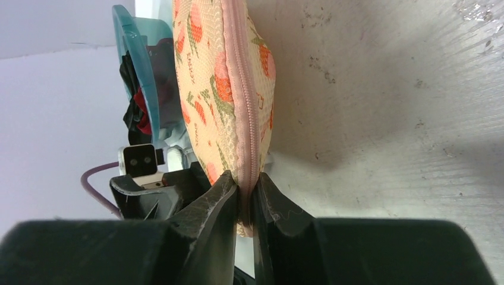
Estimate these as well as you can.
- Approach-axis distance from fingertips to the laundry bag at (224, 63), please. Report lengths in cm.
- The laundry bag at (224, 63) is 2.4 cm ahead.
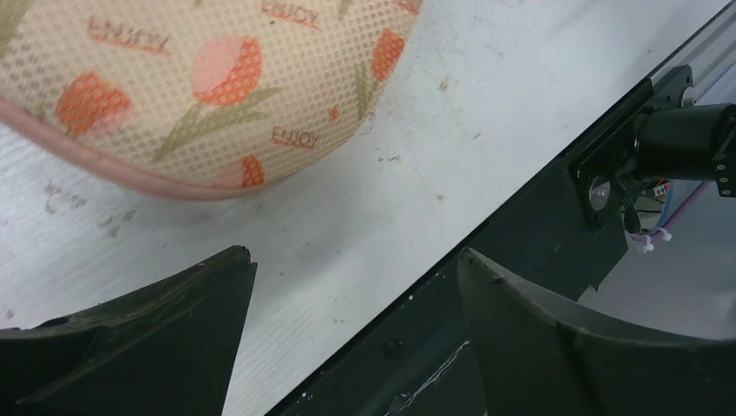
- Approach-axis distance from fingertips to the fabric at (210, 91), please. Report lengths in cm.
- The fabric at (210, 91) is 3.4 cm ahead.
